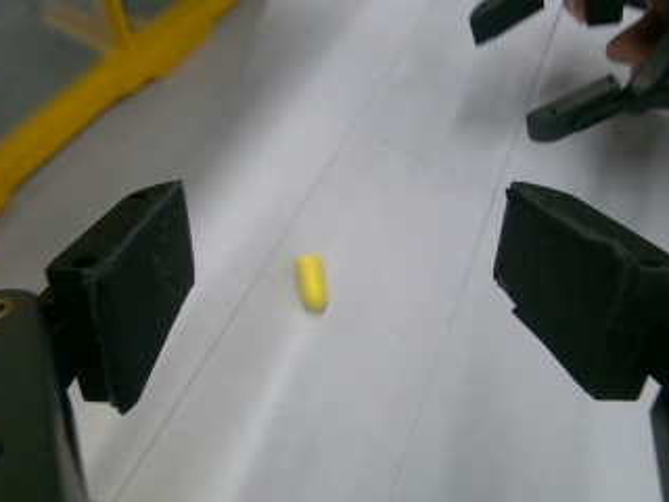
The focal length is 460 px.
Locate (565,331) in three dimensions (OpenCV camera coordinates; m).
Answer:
(0.046, 0.016, 0.092)

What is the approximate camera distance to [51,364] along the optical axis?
0.200 feet

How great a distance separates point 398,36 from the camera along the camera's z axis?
332 millimetres

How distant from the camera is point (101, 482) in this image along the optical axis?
0.541ft

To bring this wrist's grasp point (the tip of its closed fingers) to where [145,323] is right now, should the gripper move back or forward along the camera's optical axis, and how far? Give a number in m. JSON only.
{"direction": "back", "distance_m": 0.021}

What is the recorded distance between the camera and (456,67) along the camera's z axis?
1.057 feet

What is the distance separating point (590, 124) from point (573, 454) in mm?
156

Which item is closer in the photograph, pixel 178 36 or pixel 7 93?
pixel 7 93

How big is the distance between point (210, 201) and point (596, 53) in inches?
12.49

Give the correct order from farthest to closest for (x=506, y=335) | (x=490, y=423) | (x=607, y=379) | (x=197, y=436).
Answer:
(x=506, y=335) > (x=490, y=423) > (x=197, y=436) > (x=607, y=379)

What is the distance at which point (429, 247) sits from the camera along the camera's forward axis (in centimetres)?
24.1

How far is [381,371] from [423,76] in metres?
0.208

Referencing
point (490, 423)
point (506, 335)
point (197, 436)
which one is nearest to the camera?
point (197, 436)

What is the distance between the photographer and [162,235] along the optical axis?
95 mm

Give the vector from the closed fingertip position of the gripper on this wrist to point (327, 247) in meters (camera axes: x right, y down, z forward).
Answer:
(-0.004, 0.003, 0.124)

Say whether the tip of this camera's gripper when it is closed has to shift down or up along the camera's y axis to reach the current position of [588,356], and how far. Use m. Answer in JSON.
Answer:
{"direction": "down", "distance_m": 0.024}

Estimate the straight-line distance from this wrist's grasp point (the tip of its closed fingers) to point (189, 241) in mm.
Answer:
37

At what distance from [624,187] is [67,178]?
0.320 metres

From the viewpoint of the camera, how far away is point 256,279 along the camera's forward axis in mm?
217

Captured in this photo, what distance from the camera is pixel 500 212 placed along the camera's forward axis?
10.25 inches

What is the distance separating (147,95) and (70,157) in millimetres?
60

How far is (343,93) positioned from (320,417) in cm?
20.0

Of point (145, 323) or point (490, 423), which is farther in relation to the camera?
point (490, 423)

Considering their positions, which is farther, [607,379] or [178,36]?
[178,36]

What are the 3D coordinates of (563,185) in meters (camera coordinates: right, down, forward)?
(0.137, -0.040, 0.278)

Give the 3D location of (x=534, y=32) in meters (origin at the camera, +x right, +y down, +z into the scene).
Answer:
(0.154, -0.169, 0.357)

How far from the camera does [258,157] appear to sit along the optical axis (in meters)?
0.254
